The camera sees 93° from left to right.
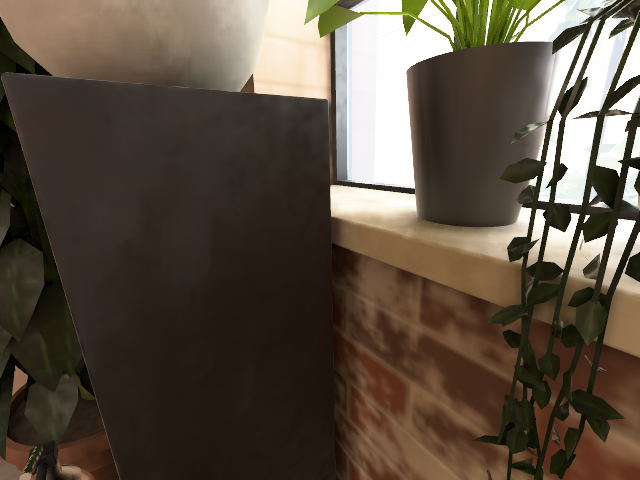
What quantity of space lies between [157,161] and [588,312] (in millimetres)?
285

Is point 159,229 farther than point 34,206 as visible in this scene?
No

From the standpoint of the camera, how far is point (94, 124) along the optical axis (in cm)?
20.5

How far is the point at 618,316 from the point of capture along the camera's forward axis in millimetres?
162

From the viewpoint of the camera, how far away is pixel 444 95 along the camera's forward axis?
264mm

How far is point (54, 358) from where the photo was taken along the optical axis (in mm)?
453

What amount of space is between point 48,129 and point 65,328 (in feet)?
1.344

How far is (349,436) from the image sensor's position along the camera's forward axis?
0.490m

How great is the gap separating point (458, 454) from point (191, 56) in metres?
0.468

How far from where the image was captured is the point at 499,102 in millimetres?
248

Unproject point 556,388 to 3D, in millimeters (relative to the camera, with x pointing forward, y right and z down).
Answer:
(226, 176, 111)

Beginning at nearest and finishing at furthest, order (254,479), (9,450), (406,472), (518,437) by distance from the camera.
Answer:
(518,437) → (254,479) → (406,472) → (9,450)

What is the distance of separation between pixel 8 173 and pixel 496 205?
36.95 inches

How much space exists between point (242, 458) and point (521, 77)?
46.0cm

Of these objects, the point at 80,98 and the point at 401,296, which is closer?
the point at 80,98

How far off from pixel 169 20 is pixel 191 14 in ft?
0.063

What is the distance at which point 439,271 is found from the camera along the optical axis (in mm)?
250

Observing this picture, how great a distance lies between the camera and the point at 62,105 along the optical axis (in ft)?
0.637

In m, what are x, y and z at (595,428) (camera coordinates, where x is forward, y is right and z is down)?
(0.154, 0.140, 0.096)

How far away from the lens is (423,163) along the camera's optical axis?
305 millimetres

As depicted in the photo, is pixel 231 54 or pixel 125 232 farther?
pixel 231 54

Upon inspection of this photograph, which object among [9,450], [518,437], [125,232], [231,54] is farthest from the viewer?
[9,450]

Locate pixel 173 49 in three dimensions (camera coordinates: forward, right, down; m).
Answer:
(0.262, -0.126, -0.164)
